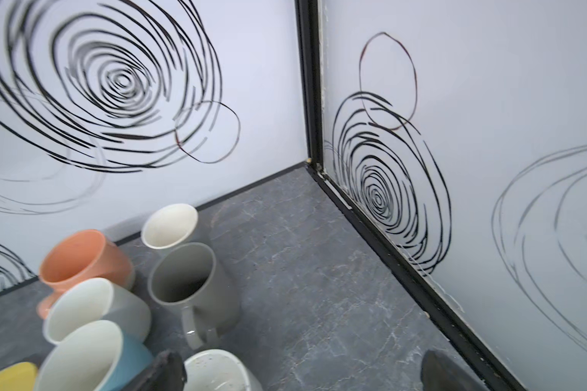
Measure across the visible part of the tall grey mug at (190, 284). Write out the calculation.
Physical span ≈ 12.9 cm
Edges: (167, 254), (227, 331)
Span in the image = sqrt((227 - 167)^2 + (331 - 254)^2) = 98 px
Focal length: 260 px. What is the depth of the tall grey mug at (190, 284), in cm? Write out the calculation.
Distance from the camera = focal length * physical span / span in the image = 260 * 12.9 / 98 = 34.2 cm
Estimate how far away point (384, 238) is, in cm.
49.4
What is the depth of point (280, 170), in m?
0.621
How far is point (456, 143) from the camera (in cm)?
28.5
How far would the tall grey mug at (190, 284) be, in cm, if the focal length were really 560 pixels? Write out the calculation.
Distance from the camera = focal length * physical span / span in the image = 560 * 12.9 / 98 = 73.7 cm
